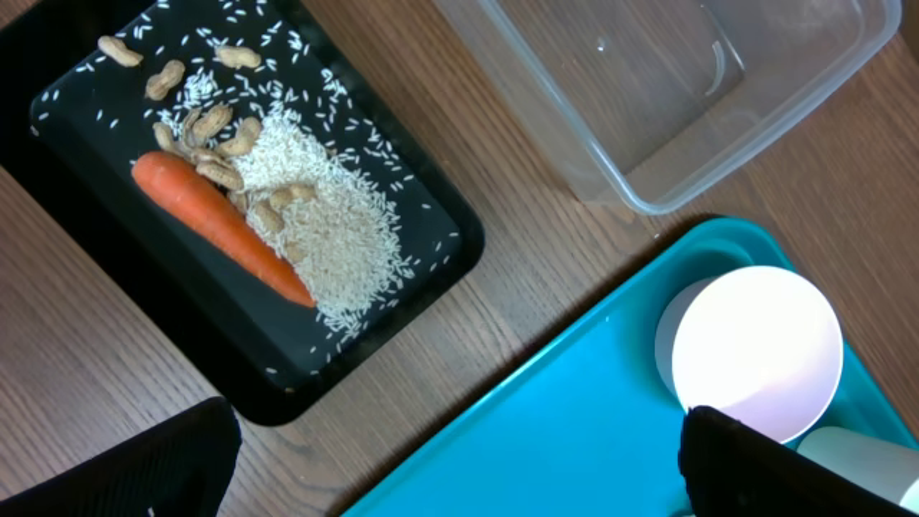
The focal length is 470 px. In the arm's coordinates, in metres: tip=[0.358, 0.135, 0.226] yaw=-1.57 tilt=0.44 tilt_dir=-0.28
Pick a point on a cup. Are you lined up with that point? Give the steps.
Cup: at (748, 338)
Where the gripper would land: (416, 297)
Gap right in the picture ≈ 0.236 m
Gap up in the picture ≈ -0.029 m
Picture right, in the arm's axes = (cos(yaw), sin(yaw)) = (cos(-1.57), sin(-1.57)) = (0.001, -1.000)
Picture up, in the arm's axes = (-sin(yaw), cos(yaw)) = (1.000, 0.001)
Move = gap right · picture right + gap up · picture up = 0.236 · (0.001, -1.000) + (-0.029) · (1.000, 0.001) = (-0.029, -0.236) m
Target = tip + move = (0.358, 0.135) + (-0.029, -0.236) = (0.329, -0.101) m
Distance to move = √((-0.029)² + (-0.236)²) = 0.238 m
Lined up (within 0.02 m)? 0.238 ≥ 0.02, so no
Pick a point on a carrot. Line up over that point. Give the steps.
Carrot: at (180, 191)
Where the gripper would land: (416, 297)
Gap right in the picture ≈ -0.144 m
Gap up in the picture ≈ 0.067 m
Picture right, in the arm's axes = (cos(yaw), sin(yaw)) = (cos(-1.57), sin(-1.57)) = (0.001, -1.000)
Picture up, in the arm's axes = (-sin(yaw), cos(yaw)) = (1.000, 0.001)
Move = gap right · picture right + gap up · picture up = -0.144 · (0.001, -1.000) + 0.067 · (1.000, 0.001) = (0.067, 0.144) m
Target = tip + move = (0.358, 0.135) + (0.067, 0.144) = (0.425, 0.279) m
Distance to move = √(0.067² + 0.144²) = 0.159 m
Lined up already (within 0.02 m)? 0.159 ≥ 0.02, so no
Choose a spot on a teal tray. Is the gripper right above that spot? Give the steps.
Teal tray: at (560, 447)
Where the gripper would land: (416, 297)
Gap right in the picture ≈ 0.104 m
Gap up in the picture ≈ -0.110 m
Picture right, in the arm's axes = (cos(yaw), sin(yaw)) = (cos(-1.57), sin(-1.57)) = (0.001, -1.000)
Picture up, in the arm's axes = (-sin(yaw), cos(yaw)) = (1.000, 0.001)
Move = gap right · picture right + gap up · picture up = 0.104 · (0.001, -1.000) + (-0.110) · (1.000, 0.001) = (-0.110, -0.104) m
Target = tip + move = (0.358, 0.135) + (-0.110, -0.104) = (0.248, 0.031) m
Distance to move = √((-0.110)² + (-0.104)²) = 0.151 m
Lined up (within 0.02 m)? 0.151 ≥ 0.02, so no
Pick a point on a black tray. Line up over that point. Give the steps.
Black tray: at (154, 266)
Where the gripper would land: (416, 297)
Gap right in the picture ≈ -0.171 m
Gap up in the picture ≈ 0.021 m
Picture right, in the arm's axes = (cos(yaw), sin(yaw)) = (cos(-1.57), sin(-1.57)) = (0.001, -1.000)
Picture up, in the arm's axes = (-sin(yaw), cos(yaw)) = (1.000, 0.001)
Move = gap right · picture right + gap up · picture up = -0.171 · (0.001, -1.000) + 0.021 · (1.000, 0.001) = (0.021, 0.171) m
Target = tip + move = (0.358, 0.135) + (0.021, 0.171) = (0.379, 0.306) m
Distance to move = √(0.021² + 0.171²) = 0.172 m
Lined up already (within 0.02 m)? 0.172 ≥ 0.02, so no
